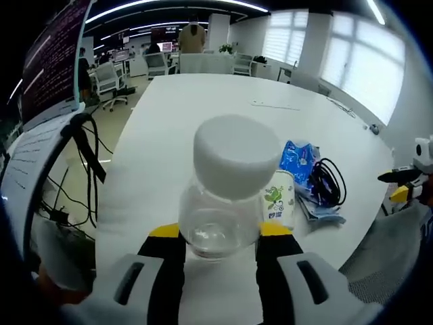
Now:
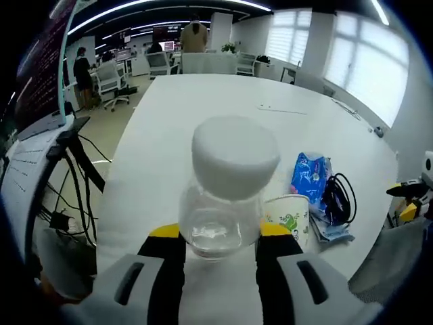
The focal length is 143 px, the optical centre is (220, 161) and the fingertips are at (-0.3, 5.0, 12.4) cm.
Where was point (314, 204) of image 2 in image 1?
[301, 185]
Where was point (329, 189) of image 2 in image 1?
[316, 173]
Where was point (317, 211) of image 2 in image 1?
[304, 190]
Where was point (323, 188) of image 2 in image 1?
[310, 171]
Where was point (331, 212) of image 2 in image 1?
[318, 192]
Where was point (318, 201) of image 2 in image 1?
[305, 182]
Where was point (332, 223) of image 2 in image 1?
[320, 203]
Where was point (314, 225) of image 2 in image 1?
[302, 204]
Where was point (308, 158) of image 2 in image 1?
[295, 146]
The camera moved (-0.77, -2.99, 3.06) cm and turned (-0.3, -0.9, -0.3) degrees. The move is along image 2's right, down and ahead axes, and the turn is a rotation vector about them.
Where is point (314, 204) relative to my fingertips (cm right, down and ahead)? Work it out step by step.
Match in image 1: (301, 185)
Lens distortion: too large to triangulate
Estimated depth ~ 19.0 cm
Right of the camera ~ 15.5 cm
Down from the camera ~ 7.1 cm
Offset = (right, down, depth) - fingertips = (15.5, 7.1, 19.0) - (-0.3, 5.0, 12.4) = (15.8, 2.1, 6.6) cm
Would the fingertips close on that exact spot? no
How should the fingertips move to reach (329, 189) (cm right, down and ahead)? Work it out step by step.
Match in image 1: (316, 173)
Lens distortion: too large to triangulate
Estimated depth ~ 20.4 cm
Right of the camera ~ 20.0 cm
Down from the camera ~ 5.1 cm
Offset = (right, down, depth) - fingertips = (20.0, 5.1, 20.4) - (-0.3, 5.0, 12.4) = (20.3, 0.1, 8.0) cm
Would the fingertips close on that exact spot? no
